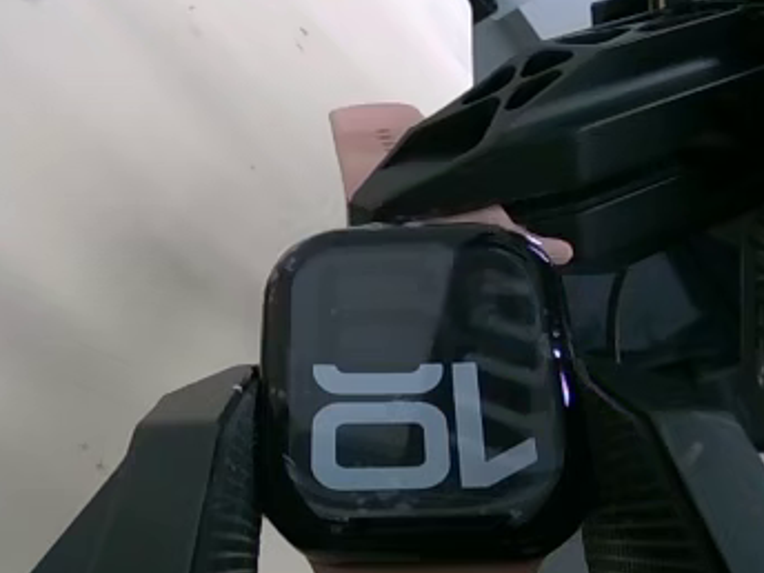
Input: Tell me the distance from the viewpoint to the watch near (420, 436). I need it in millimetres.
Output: 88 mm
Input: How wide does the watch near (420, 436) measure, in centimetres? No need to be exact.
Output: 3 cm
